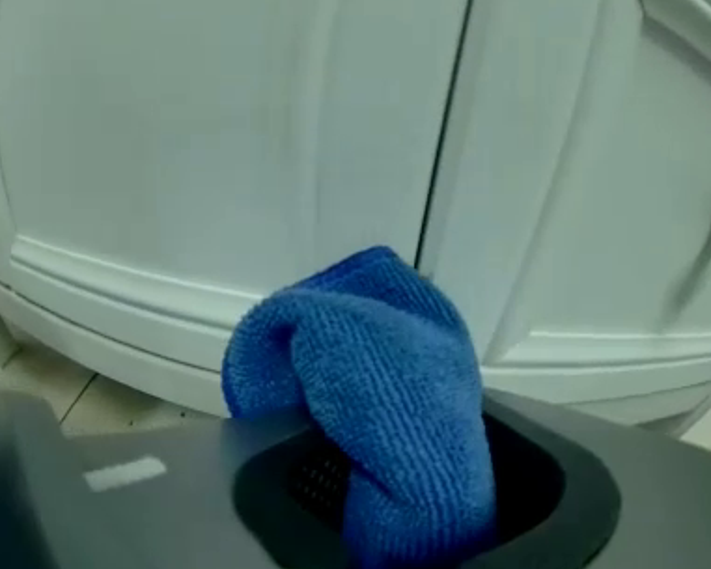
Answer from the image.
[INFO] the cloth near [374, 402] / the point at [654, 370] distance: 7.0 in
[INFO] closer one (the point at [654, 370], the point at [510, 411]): the point at [510, 411]
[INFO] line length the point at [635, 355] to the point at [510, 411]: 4.1 in
